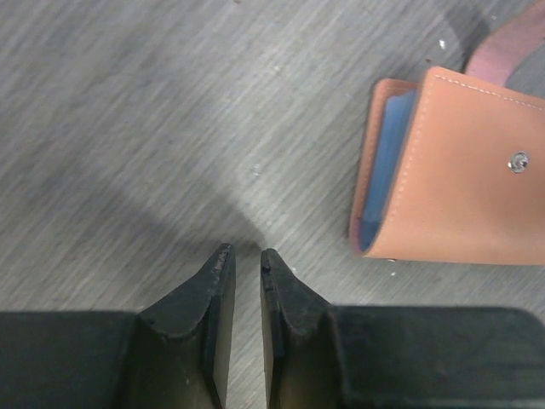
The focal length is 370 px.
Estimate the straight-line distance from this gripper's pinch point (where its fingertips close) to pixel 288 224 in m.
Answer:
0.022

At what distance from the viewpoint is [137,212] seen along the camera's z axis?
0.137m

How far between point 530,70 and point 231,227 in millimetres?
152

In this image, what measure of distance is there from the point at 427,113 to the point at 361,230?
54 millimetres

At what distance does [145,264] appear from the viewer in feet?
0.470

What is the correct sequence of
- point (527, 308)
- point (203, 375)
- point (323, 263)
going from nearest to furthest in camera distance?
point (203, 375)
point (323, 263)
point (527, 308)

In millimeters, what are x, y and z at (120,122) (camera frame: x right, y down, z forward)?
(-54, -29, 127)

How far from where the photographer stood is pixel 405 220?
0.482 ft

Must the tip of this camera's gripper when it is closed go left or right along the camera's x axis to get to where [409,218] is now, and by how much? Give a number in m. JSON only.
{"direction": "right", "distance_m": 0.064}

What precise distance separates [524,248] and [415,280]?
1.92 inches

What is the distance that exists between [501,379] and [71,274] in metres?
0.142

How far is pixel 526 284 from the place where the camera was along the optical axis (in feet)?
0.684

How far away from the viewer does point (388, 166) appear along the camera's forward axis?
0.153 metres

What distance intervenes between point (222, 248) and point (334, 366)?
0.333ft

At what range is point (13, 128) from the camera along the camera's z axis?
118 millimetres

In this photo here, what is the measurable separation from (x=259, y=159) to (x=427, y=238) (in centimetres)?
7.5

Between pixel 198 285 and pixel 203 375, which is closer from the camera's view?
pixel 203 375

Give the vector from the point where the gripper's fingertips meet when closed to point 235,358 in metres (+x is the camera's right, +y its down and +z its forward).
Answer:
(-0.006, 0.052, 0.018)

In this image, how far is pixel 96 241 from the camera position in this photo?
135mm

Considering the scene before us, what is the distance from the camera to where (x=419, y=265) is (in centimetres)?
18.3

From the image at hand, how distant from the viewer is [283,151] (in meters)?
0.148

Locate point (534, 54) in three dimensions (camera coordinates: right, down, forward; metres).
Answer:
(0.117, -0.067, 0.171)

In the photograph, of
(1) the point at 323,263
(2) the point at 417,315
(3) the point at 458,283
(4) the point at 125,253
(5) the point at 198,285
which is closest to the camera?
(2) the point at 417,315

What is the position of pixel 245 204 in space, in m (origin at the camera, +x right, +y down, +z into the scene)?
(-0.011, 0.000, 0.149)

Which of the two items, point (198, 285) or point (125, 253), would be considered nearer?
point (198, 285)

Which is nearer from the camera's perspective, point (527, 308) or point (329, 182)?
point (329, 182)

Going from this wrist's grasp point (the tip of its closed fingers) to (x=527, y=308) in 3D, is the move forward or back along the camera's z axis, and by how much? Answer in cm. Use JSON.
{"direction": "forward", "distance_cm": 6.5}
